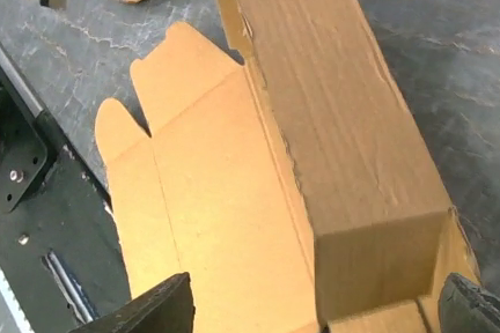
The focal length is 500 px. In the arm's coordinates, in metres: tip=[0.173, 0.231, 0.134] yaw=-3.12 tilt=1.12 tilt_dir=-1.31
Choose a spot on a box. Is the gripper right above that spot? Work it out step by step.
Box: at (280, 197)
Spot straight below the gripper: (346, 287)
Error right in the picture ≈ -0.079 m
Error up in the picture ≈ 0.059 m
Picture right, in the arm's axes = (cos(yaw), sin(yaw)) = (cos(-3.12), sin(-3.12)) = (-1.000, -0.022)
Picture up, in the arm's axes = (-sin(yaw), cos(yaw)) = (0.022, -1.000)
Move = error right * picture right + error up * picture up = -0.079 * (-1.000, -0.022) + 0.059 * (0.022, -1.000) = (0.080, -0.057) m
Goal = tip + move = (0.173, 0.231) + (0.080, -0.057) = (0.253, 0.174) m
Length of the move = sqrt(0.080^2 + (-0.057)^2) = 0.098 m
Lined up (within 0.02 m)? 0.098 >= 0.02, so no
